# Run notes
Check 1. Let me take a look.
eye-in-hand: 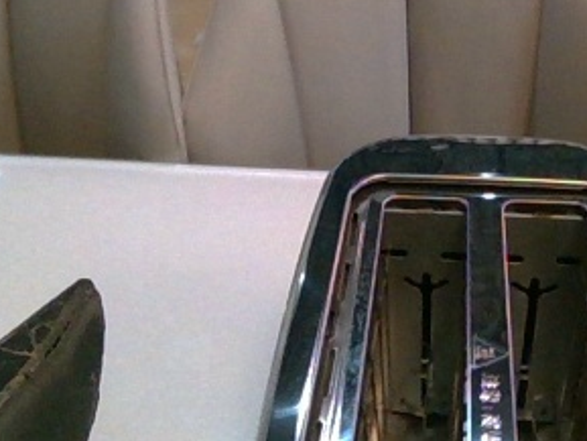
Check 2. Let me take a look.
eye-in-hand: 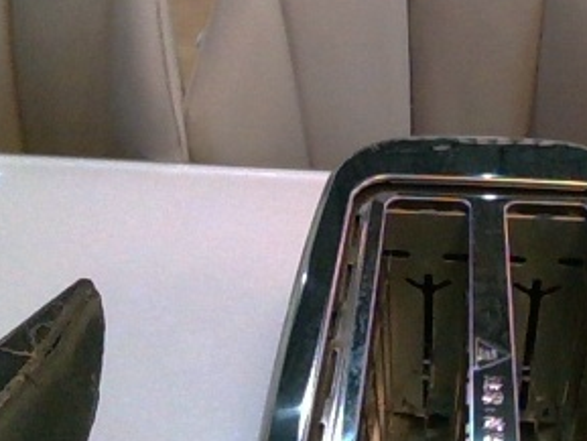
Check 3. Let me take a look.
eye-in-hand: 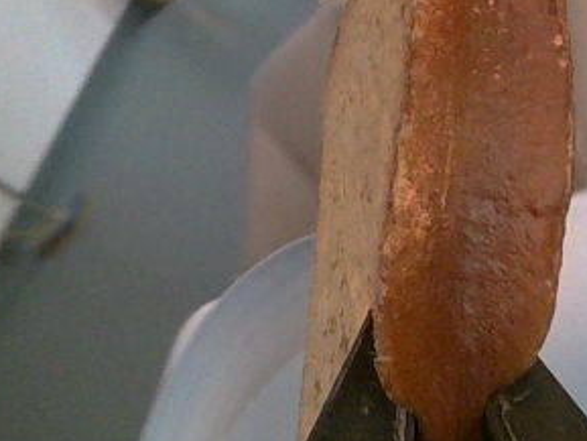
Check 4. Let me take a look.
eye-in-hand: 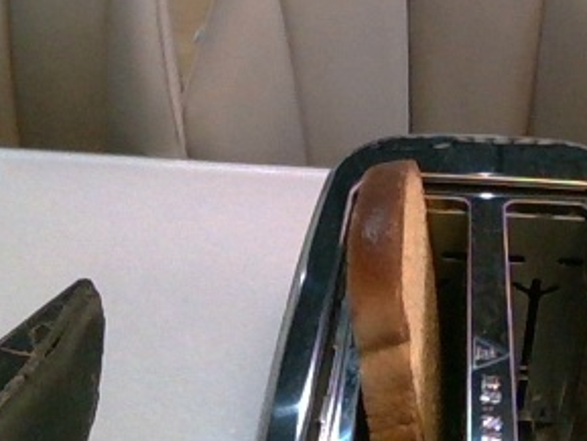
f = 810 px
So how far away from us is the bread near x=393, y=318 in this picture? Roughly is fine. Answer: Approx. 26 cm.
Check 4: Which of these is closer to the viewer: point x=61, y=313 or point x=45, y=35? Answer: Point x=61, y=313.
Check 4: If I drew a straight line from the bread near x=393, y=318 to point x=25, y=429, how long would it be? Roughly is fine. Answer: Approx. 18 cm.
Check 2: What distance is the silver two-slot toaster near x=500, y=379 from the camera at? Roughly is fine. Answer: Approx. 28 cm.
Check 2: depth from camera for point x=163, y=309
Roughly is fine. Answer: Approx. 60 cm.
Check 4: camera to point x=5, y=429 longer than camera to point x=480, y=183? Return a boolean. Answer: False
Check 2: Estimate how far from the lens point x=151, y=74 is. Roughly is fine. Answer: Approx. 78 cm.
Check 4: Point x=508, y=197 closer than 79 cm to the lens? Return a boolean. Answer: True
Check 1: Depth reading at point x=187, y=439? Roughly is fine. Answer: Approx. 51 cm.
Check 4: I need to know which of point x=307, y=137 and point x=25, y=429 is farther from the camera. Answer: Point x=307, y=137.
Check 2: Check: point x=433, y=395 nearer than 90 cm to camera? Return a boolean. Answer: True
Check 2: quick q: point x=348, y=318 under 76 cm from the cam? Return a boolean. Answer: True
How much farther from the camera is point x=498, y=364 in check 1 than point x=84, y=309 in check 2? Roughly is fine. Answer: 19 cm.
